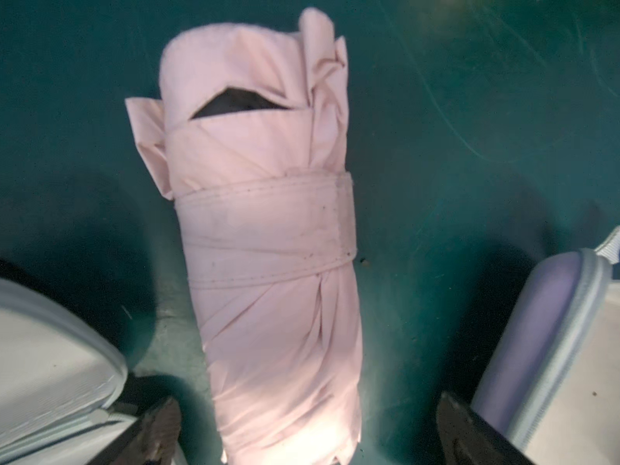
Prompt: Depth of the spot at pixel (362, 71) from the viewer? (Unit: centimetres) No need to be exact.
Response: 13 cm

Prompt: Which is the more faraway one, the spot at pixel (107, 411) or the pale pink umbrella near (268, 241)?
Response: the spot at pixel (107, 411)

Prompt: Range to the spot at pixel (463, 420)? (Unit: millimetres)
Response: 75 mm

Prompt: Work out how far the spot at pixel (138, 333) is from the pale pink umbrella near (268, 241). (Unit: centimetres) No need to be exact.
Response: 9 cm

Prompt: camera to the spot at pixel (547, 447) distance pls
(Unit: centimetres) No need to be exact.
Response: 18 cm

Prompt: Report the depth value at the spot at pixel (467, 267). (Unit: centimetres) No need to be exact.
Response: 15 cm

